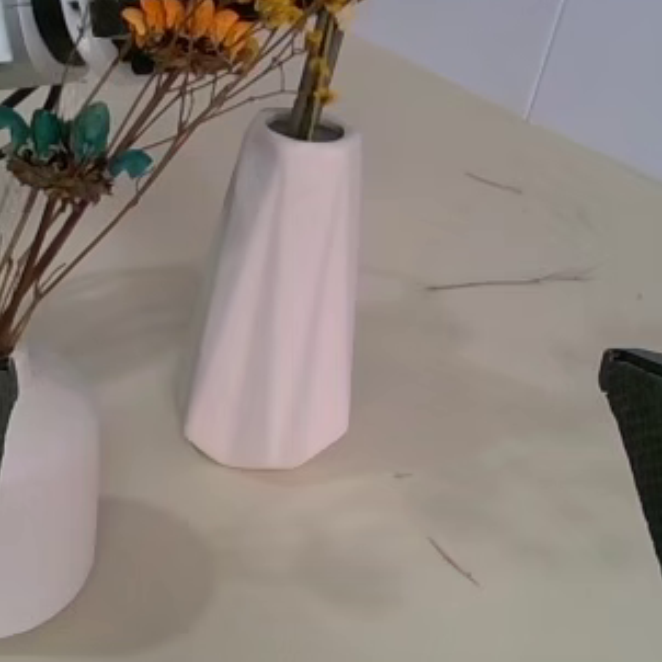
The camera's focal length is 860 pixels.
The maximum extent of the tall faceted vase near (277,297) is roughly 0.148 meters.
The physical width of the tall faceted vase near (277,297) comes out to 0.059 meters.
